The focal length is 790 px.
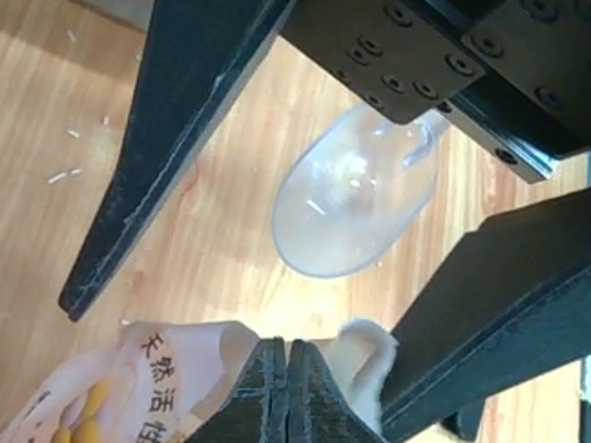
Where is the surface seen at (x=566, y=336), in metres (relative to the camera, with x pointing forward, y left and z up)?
(0.138, -0.048, -0.020)

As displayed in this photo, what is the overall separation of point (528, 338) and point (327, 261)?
0.830 ft

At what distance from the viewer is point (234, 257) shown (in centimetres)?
37.6

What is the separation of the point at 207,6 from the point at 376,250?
0.289 metres

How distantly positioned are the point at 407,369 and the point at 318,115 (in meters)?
0.284

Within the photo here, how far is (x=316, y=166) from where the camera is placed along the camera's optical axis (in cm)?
39.0

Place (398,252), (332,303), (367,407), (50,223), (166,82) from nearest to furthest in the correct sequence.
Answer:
(166,82), (367,407), (50,223), (332,303), (398,252)

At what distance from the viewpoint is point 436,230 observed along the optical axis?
440 millimetres

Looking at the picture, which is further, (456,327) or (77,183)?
(77,183)

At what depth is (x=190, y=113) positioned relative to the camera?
0.134 m

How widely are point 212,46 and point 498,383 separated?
0.081 meters

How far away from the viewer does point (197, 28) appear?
0.126 meters

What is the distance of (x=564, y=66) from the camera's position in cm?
12.8

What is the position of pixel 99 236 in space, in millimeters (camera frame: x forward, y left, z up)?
(151, 38, -3)

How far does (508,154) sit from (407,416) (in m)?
0.069

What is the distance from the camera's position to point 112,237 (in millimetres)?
150

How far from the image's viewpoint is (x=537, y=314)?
13.7 centimetres

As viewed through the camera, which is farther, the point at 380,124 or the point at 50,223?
the point at 380,124

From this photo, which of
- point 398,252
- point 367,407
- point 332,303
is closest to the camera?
point 367,407

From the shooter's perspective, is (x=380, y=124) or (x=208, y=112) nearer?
(x=208, y=112)

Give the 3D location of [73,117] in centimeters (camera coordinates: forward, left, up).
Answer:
(36.4, 10.2, 4.7)

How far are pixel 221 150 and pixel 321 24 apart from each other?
0.761 ft

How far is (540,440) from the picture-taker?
0.421 metres
